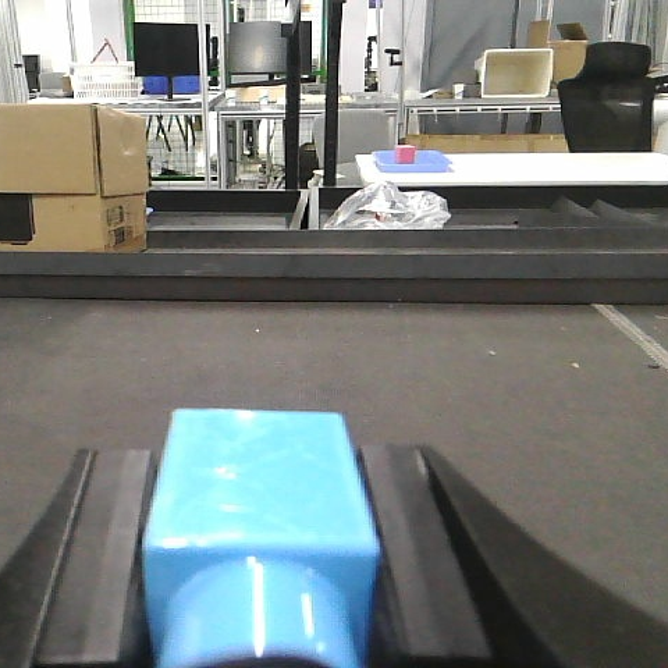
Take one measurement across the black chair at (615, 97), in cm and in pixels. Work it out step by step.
Real span ≈ 35.8 cm
Edges: (558, 97), (653, 97)
Span in the image = 653 − 558 = 95 px
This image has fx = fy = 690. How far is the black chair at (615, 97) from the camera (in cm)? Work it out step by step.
Depth = focal length × real span / span in the image = 690 × 35.8 / 95 = 260.0 cm
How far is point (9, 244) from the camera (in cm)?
105.1
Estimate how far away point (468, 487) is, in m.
0.10
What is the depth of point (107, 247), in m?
1.05
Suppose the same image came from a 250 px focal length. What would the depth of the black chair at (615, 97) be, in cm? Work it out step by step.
Depth = focal length × real span / span in the image = 250 × 35.8 / 95 = 94.2 cm
